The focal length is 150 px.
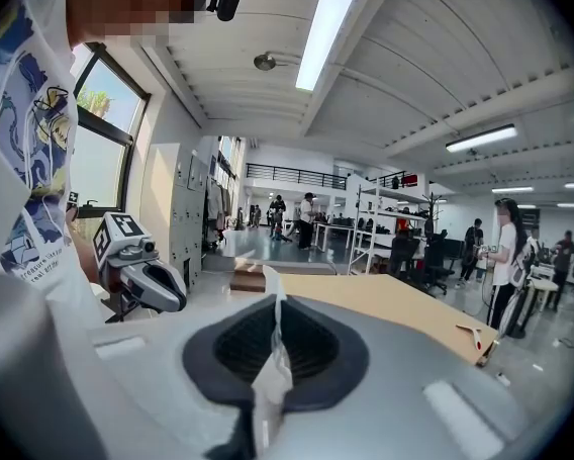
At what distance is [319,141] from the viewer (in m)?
2.58

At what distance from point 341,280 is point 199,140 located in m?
3.16

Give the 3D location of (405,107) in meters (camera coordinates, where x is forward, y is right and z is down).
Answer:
(1.420, 1.672, -1.660)

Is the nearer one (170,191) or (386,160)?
(170,191)

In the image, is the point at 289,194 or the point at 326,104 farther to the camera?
the point at 289,194

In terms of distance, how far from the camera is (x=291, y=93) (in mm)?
1637

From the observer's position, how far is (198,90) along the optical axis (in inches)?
57.95

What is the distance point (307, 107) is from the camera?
74.30 inches

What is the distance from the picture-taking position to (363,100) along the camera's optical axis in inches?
60.78

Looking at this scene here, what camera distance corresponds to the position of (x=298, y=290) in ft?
2.92

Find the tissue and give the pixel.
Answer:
[276,361]

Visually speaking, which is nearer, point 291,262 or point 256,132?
point 256,132

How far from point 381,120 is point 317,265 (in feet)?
9.37

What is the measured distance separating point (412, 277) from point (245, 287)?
2855 millimetres

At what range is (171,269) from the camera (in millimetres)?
217

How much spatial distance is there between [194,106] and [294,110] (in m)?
1.60

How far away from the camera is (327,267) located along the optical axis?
3.03 meters

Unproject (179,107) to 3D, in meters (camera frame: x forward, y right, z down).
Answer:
(1.473, -1.512, -1.703)
